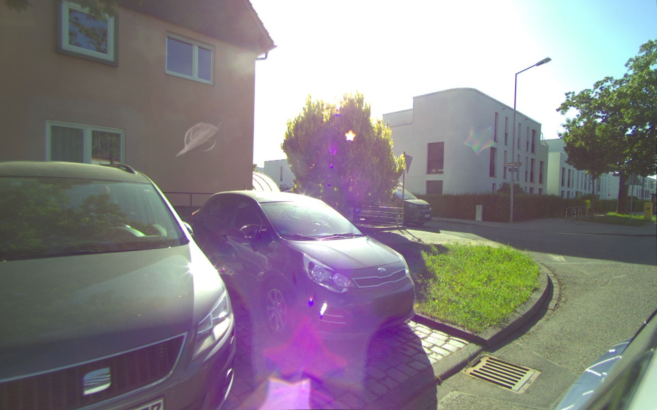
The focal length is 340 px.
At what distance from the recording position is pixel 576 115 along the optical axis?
3172 cm

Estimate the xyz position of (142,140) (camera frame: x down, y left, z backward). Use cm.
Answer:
(-175, 544, -1018)

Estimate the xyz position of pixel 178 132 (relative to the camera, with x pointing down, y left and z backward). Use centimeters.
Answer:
(-220, 484, -1130)

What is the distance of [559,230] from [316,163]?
470 inches

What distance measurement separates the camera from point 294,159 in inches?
479

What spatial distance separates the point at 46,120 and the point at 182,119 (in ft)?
11.2

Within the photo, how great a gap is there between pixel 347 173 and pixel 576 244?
776 centimetres

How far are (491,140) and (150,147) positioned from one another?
82.4ft

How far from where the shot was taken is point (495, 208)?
1978 centimetres

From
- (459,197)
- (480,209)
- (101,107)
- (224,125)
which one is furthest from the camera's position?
(459,197)

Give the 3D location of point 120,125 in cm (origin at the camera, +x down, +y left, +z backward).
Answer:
(-209, 585, -979)

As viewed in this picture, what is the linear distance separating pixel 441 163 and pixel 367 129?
16.0 meters

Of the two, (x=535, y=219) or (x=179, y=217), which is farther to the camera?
(x=535, y=219)

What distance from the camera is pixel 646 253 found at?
9324mm

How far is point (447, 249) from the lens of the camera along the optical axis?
8621 mm

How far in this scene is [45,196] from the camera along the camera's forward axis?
267 centimetres

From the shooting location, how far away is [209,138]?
1173cm

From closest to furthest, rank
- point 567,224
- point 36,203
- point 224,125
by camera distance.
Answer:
point 36,203 < point 224,125 < point 567,224

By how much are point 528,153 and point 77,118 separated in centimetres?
3578

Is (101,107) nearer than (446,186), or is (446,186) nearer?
(101,107)

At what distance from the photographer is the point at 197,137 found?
11731mm

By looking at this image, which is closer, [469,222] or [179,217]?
[179,217]

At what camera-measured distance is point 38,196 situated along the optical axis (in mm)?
2628
